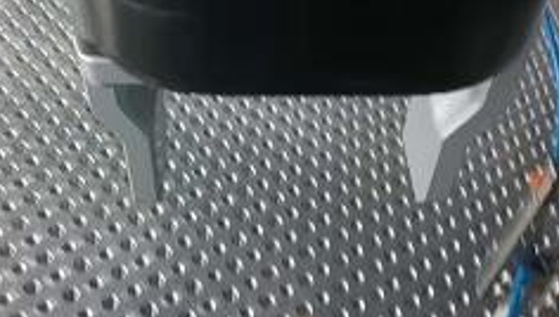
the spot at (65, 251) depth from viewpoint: 381 millimeters
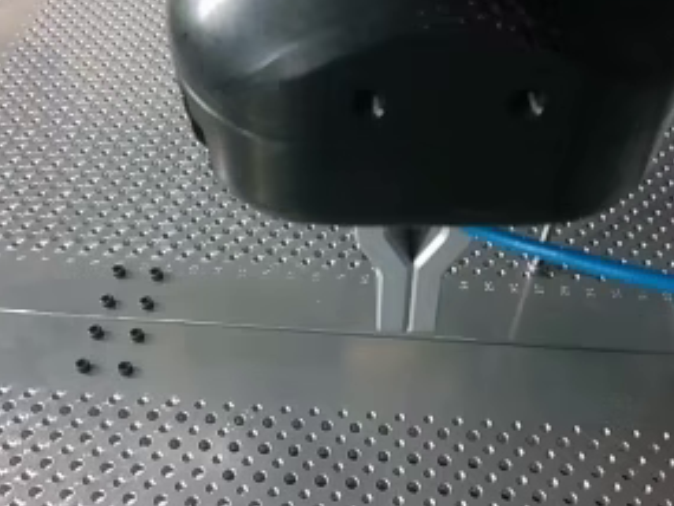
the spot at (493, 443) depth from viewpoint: 479 millimeters
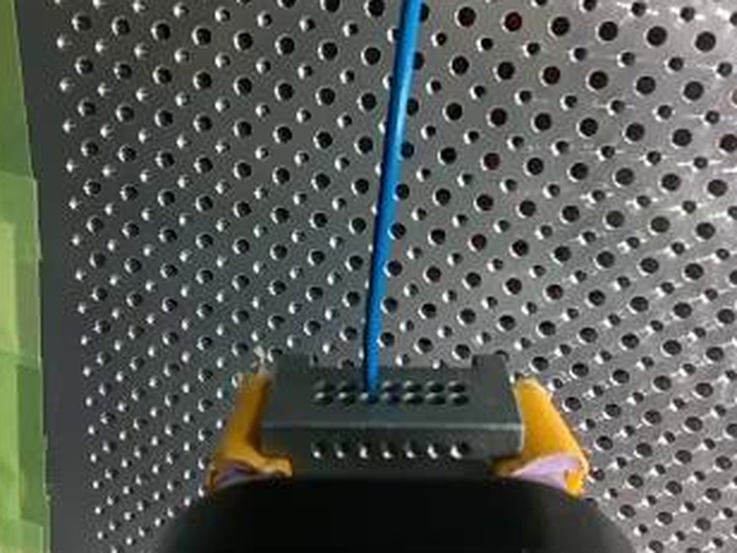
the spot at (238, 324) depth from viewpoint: 391 millimeters
